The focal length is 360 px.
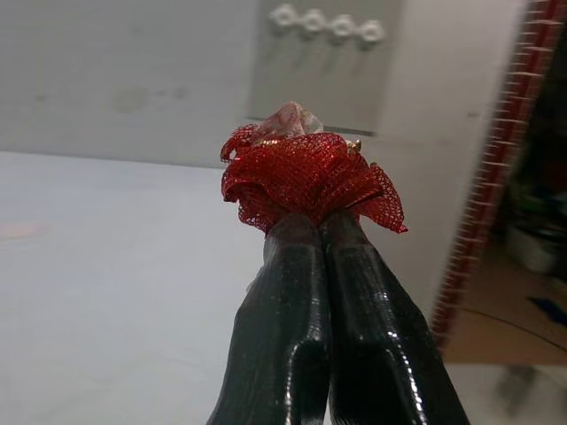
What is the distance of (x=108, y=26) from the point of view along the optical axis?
839 mm

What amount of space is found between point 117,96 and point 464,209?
2.958ft

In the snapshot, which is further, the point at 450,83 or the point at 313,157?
the point at 450,83

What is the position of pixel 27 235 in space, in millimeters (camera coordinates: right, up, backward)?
(-311, -32, -434)

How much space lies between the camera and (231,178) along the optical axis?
4.56 inches

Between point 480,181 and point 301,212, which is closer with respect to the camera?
point 301,212

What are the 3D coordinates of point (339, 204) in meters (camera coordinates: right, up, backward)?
(0.017, 0.002, -0.107)

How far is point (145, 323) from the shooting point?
303 millimetres

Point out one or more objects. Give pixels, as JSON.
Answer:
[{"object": "crumpled red mesh wrapper", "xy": [306, 176]}]

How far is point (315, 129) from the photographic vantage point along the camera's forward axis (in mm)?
124

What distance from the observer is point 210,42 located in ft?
2.694

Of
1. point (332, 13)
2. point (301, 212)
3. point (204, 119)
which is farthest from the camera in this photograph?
point (204, 119)

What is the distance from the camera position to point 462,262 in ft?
3.089

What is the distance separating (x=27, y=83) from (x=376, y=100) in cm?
82.4

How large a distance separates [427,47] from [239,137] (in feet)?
2.714

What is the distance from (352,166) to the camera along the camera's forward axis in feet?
0.358

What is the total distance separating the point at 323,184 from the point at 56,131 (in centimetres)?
96.0

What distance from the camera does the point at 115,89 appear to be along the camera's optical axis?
85.4 centimetres
